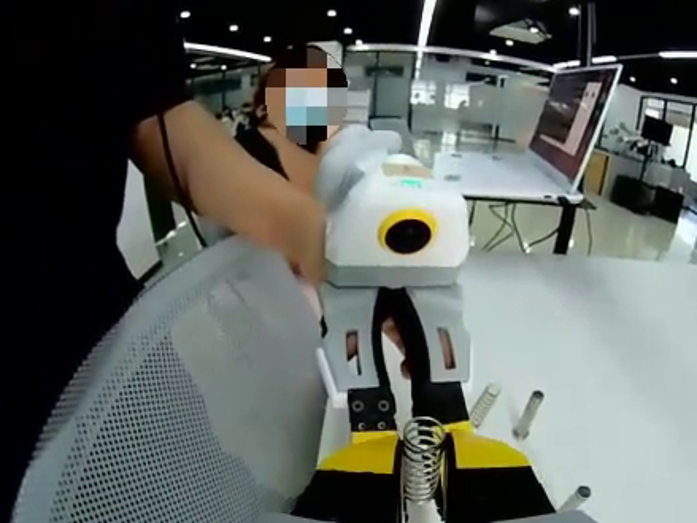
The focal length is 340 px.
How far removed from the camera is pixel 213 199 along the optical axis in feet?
0.89

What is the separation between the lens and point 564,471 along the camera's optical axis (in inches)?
8.20

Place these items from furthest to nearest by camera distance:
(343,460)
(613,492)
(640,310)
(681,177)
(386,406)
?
(681,177) > (640,310) > (613,492) > (386,406) > (343,460)

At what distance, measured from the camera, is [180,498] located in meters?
0.16

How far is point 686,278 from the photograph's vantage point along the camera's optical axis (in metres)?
0.48

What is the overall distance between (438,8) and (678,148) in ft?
14.01

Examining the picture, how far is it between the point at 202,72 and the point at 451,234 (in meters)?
6.25

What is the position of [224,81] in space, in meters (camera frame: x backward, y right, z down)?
(-4.862, -2.215, -3.015)

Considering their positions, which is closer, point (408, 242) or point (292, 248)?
point (408, 242)

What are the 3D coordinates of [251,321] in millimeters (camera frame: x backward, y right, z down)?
(-292, -88, 52)

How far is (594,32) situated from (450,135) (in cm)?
475.1

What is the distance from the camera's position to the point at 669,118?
10.334ft

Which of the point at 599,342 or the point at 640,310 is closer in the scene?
the point at 599,342

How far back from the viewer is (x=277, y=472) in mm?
238

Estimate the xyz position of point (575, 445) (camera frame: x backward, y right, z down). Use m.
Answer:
(-0.229, 0.208, 0.175)

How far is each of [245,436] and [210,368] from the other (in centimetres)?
6.0

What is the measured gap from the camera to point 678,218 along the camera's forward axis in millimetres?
3032

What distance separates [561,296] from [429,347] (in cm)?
42.4

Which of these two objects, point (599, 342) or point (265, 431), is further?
point (599, 342)

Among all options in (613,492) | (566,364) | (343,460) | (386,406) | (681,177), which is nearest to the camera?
(343,460)

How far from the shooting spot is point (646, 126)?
2.82 metres

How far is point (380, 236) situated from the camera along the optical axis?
14.9cm

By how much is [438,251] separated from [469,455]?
9.6cm
